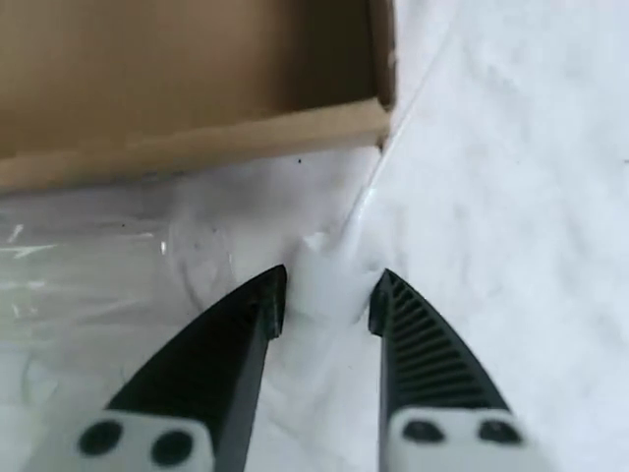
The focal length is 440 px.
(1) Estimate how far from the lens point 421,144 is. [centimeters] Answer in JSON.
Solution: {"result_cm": 12}
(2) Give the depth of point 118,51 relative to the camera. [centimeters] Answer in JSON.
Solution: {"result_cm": 13}
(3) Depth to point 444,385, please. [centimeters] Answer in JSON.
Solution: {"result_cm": 9}
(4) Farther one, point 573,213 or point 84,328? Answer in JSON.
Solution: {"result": "point 84,328"}
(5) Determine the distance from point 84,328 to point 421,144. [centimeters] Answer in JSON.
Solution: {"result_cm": 12}
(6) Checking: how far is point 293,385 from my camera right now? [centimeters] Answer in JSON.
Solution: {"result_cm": 13}
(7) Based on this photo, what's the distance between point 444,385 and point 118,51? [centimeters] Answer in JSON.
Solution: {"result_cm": 12}
